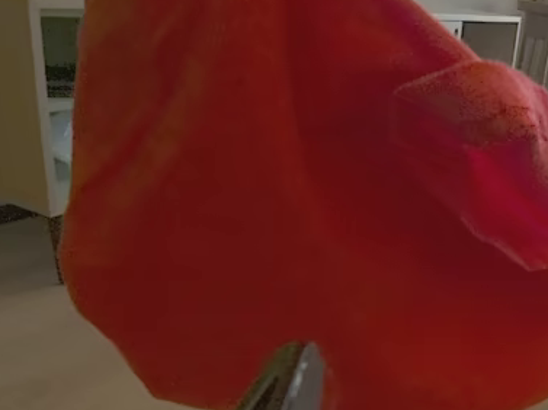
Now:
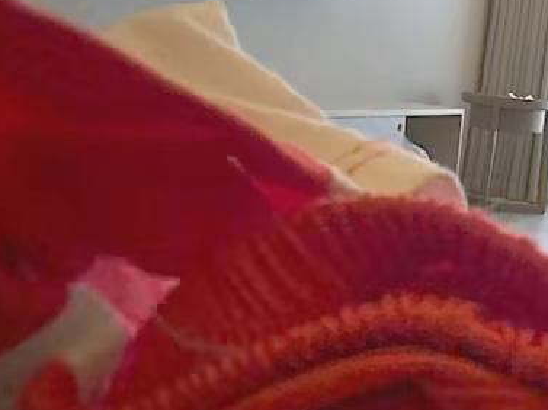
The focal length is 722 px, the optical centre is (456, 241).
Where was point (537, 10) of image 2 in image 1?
out of view
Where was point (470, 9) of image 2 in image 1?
out of view
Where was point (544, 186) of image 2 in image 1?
out of view
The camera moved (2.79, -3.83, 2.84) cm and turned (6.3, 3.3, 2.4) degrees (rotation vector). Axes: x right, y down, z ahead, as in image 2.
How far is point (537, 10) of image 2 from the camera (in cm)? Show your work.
Same point in image 1: out of view, so can't triangulate
Depth ≈ 335.5 cm
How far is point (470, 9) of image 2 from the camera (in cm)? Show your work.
Same point in image 1: out of view, so can't triangulate
Depth ≈ 333.6 cm
